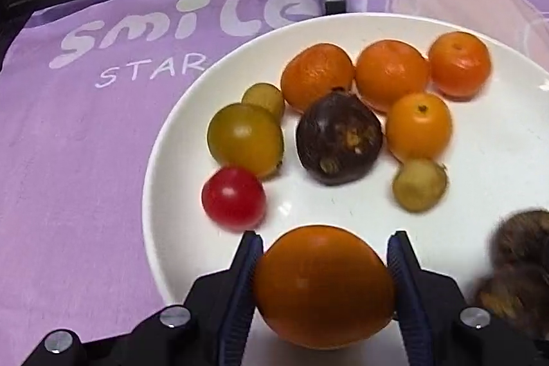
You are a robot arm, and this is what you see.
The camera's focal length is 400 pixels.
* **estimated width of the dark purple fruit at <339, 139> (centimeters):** 4
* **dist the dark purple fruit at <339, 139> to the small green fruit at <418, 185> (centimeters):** 4
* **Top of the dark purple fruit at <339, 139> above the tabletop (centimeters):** 3
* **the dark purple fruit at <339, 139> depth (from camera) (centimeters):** 19
